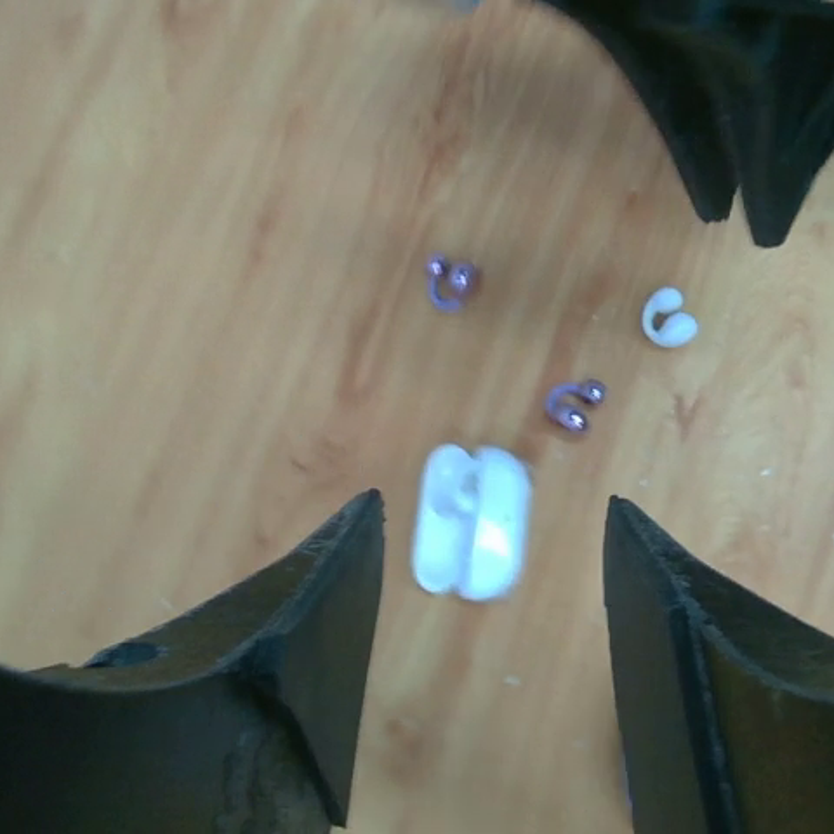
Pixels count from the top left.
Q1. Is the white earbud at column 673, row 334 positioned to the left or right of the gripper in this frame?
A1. right

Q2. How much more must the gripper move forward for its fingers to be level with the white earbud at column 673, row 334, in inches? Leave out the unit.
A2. 6.8

